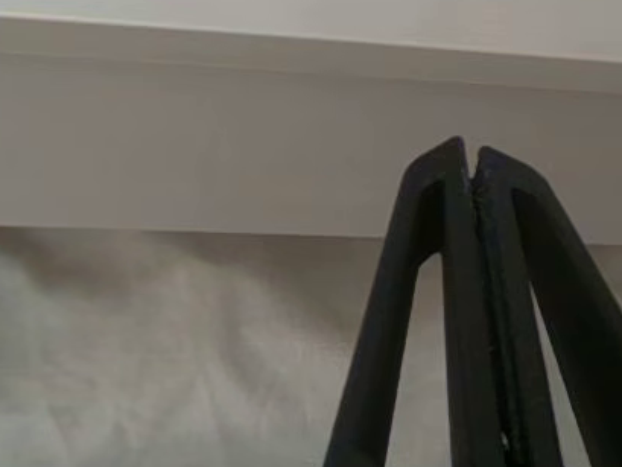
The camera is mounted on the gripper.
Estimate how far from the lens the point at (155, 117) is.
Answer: about 34.6 cm
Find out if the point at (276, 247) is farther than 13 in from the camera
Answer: yes
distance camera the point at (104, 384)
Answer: about 64.0 cm
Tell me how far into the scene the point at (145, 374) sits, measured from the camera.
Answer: about 63.7 cm
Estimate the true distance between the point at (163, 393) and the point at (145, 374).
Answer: about 1.8 cm
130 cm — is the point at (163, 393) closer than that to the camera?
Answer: yes
